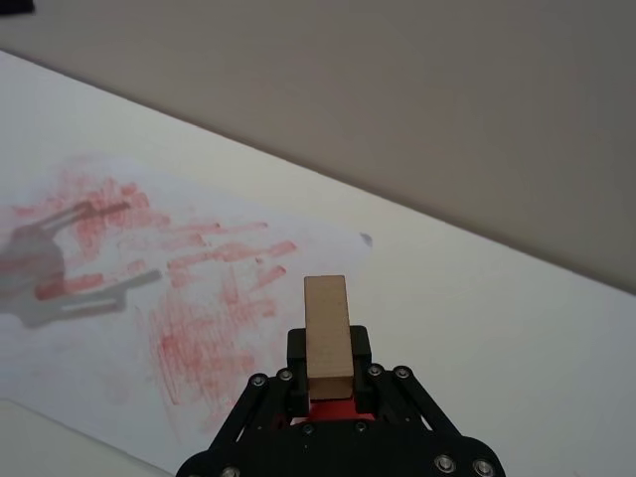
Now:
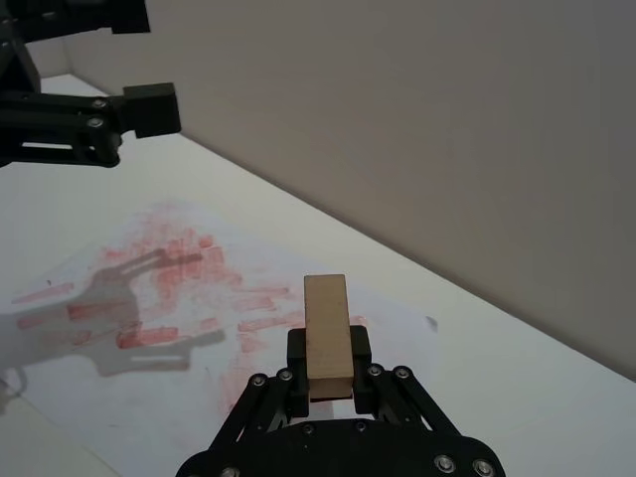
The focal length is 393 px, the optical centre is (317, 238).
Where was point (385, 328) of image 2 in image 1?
[318, 249]
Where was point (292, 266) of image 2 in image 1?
[221, 202]
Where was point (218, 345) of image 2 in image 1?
[149, 284]
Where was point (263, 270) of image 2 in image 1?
[191, 209]
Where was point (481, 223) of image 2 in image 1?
[403, 134]
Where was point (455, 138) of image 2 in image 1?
[367, 47]
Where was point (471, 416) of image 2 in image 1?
[406, 317]
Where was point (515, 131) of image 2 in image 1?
[421, 29]
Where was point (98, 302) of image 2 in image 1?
[13, 259]
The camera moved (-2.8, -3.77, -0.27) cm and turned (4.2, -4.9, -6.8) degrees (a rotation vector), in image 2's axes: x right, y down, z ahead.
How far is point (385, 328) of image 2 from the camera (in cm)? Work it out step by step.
Match in image 1: (318, 249)
Lens distortion: small
Without the rotation = (318, 249) rotated by (-4.2, 4.9, 6.8) degrees = (349, 280)
Disparity in y = 280 − 328 = -48 px
Pixels from centre = 280 − 238 = 42 px
Depth = (focal length × move down − pixels from centre × move ahead) ÷ disparity = (393 × (-3.77) − 42 × (-0.27)) ÷ (-48) = (-1481.61 − (-11.34)) ÷ (-48) = -1470.27 ÷ (-48) = 30.6 cm
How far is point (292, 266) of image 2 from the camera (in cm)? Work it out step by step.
Match in image 1: (221, 202)
Lens distortion: small
Without the rotation = (221, 202) rotated by (-4.2, 4.9, 6.8) degrees = (259, 222)
Disparity in y = 222 − 266 = -44 px
Pixels from centre = 222 − 238 = -16 px
Depth = (focal length × move down − pixels from centre × move ahead) ÷ disparity = (393 × (-3.77) − (-16) × (-0.27)) ÷ (-44) = (-1481.61 − 4.32) ÷ (-44) = -1485.93 ÷ (-44) = 33.8 cm
